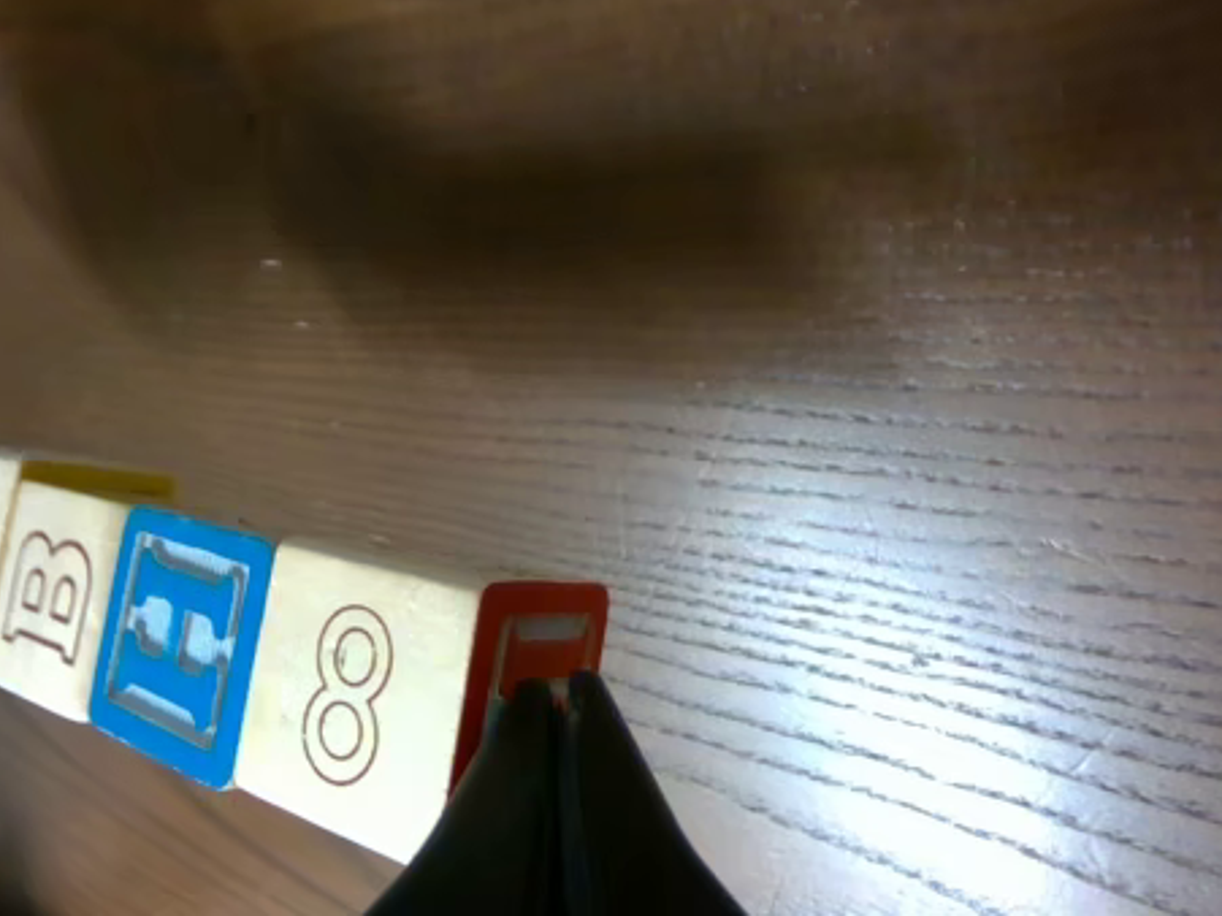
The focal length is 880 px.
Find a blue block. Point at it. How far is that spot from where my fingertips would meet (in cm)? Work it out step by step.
Where the fingertips would meet: at (532, 747), depth: about 9.5 cm
Blue block: at (182, 619), depth: about 10.9 cm
Forward = object depth - fingertip depth = 10.9 - 9.5 = 1.4 cm
Right of the fingertips: about -4.3 cm
Down from the fingertips: about -1.1 cm
Straight-line distance = sqrt(forward^2 + right^2 + down^2) = sqrt(1.4^2 + (-4.3)^2 + (-1.1)^2) = 4.7 cm
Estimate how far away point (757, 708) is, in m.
0.180
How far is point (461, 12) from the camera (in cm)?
17.8
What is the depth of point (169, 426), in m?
0.262
